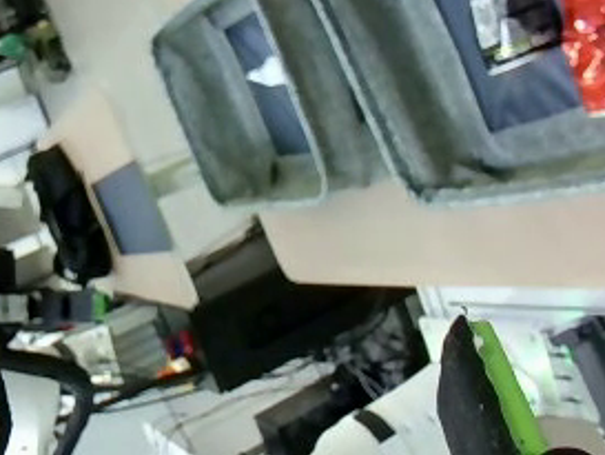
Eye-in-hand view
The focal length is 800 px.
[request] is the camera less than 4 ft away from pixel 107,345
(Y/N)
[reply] N
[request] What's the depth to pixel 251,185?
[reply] 3.1 ft
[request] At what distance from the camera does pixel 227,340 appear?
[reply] 6.6 ft
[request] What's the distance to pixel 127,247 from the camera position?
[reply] 7.5 ft
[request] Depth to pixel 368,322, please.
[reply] 7.5 ft
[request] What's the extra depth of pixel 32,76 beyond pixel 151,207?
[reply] 14.0 ft
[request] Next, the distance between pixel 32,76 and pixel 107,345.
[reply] 15.0 ft
